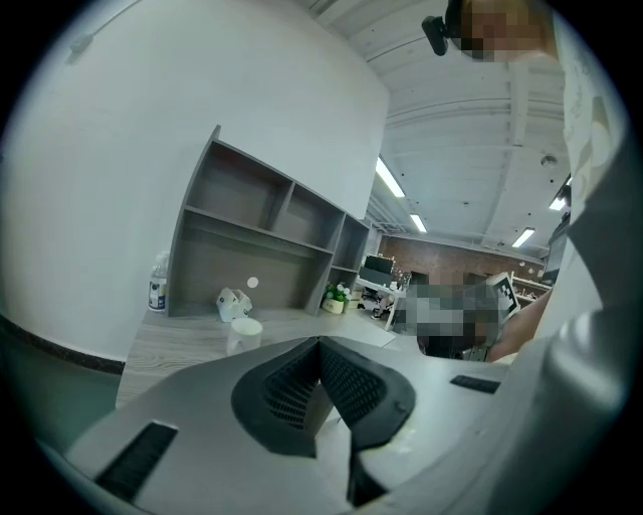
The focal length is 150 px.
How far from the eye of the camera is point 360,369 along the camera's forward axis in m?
0.060

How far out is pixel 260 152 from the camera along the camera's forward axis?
0.541m

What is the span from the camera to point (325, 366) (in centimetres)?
9.1

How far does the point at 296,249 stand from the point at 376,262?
2617 mm

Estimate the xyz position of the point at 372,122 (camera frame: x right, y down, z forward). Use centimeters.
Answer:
(40.9, -111.8, 97.6)

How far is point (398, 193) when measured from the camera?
256.7cm

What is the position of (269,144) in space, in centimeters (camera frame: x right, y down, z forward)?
(-23.3, -49.6, 55.5)

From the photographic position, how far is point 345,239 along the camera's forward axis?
0.985m

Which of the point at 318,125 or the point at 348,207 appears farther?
the point at 348,207

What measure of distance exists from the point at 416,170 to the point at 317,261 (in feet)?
9.324

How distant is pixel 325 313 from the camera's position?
860 millimetres

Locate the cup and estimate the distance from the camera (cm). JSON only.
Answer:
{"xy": [243, 333], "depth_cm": 31.2}

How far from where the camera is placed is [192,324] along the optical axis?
14.29 inches

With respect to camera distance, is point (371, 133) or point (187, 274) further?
point (371, 133)

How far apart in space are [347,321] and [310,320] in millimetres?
238

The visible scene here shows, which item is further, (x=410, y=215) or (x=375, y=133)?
(x=410, y=215)

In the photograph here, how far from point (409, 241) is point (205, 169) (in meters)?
5.570

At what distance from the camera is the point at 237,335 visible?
30.7cm
